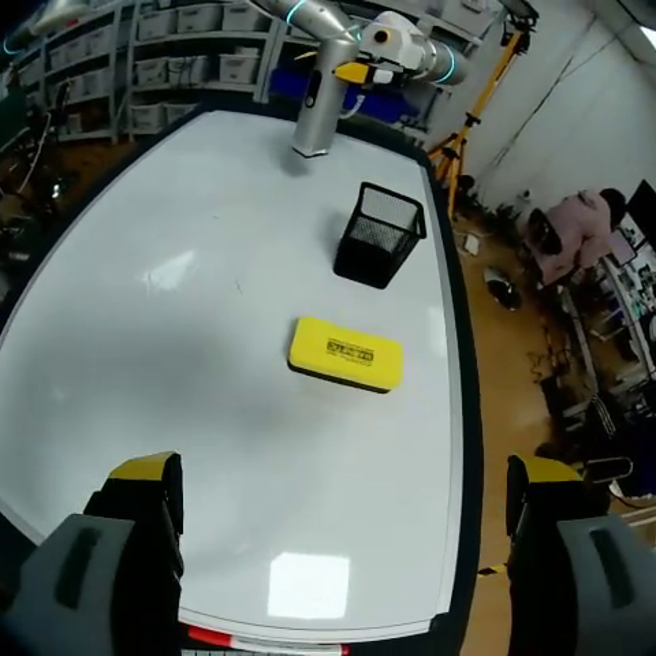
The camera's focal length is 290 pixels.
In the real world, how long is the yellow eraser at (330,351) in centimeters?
10.7

